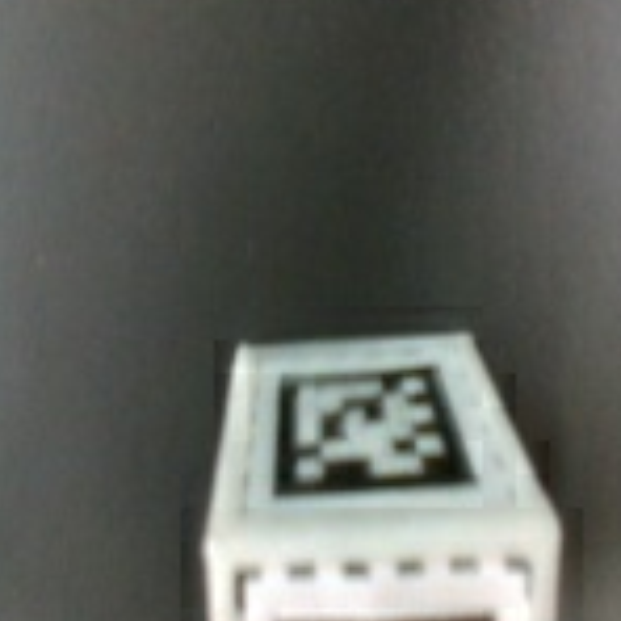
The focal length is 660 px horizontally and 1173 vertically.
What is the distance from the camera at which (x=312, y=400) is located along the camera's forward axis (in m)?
0.071

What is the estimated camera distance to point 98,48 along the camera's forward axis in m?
0.081

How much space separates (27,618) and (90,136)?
4.0cm

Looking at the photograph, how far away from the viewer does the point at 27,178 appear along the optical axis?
8.4 centimetres

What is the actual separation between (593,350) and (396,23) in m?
0.035

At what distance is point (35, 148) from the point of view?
0.083 meters

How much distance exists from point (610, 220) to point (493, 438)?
29 mm

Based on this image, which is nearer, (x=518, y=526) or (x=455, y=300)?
(x=518, y=526)

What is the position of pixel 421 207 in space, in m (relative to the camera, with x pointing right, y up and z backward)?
(0.014, 0.007, -0.083)

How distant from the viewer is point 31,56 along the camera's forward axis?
81mm

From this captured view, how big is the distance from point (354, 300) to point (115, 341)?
0.031 metres

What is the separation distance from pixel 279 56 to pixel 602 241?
0.043 meters

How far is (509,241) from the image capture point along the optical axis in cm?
8.4

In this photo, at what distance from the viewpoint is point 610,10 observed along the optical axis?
3.11 inches

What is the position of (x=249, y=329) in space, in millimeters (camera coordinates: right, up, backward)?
(-8, -1, -86)

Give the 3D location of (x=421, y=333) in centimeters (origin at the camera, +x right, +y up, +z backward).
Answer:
(1.4, -0.2, -8.6)

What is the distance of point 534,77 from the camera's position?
0.264 feet

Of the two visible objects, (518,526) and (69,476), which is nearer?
(518,526)

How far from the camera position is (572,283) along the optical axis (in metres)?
0.084

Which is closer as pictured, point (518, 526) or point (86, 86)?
point (518, 526)

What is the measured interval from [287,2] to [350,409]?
1.15 inches
